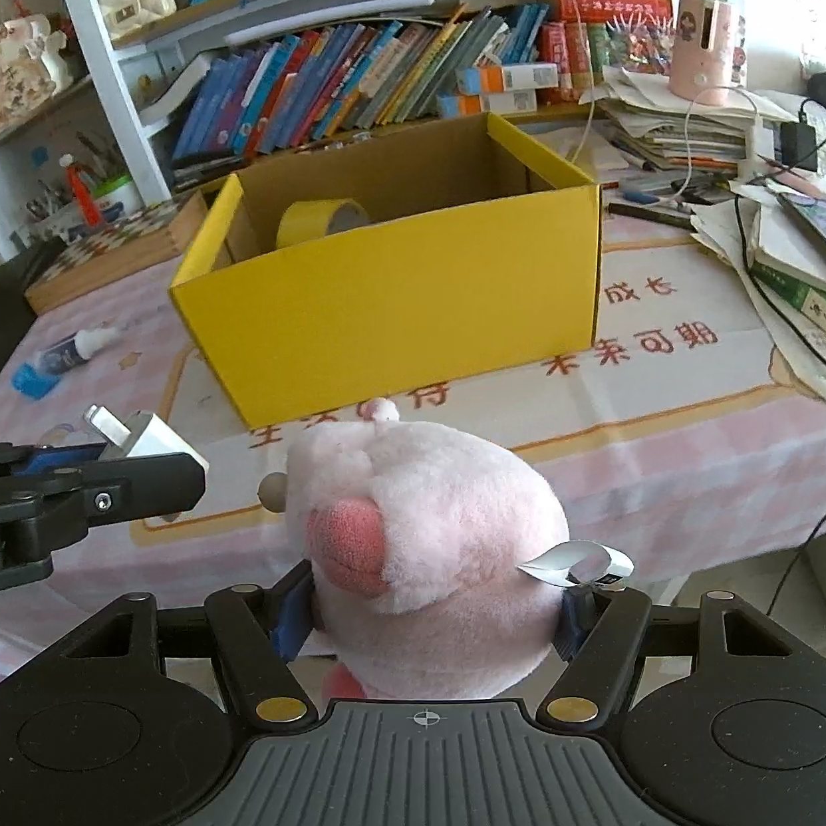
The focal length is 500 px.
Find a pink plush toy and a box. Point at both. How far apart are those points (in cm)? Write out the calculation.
Pink plush toy: pixel (417, 521), depth: about 9.0 cm
Box: pixel (473, 272), depth: about 26.1 cm
Offset in the image plane: about 11.2 cm
Depth offset = 26.1 - 9.0 = 17.1 cm
Total distance = sqrt(offset in the image plane^2 + depth offset^2) = sqrt(11.2^2 + 17.1^2) = 20.4 cm
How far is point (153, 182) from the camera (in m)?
0.60
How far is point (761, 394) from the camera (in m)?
0.27
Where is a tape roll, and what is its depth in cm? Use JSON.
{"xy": [306, 221], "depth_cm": 33.7}
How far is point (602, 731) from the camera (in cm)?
5.2
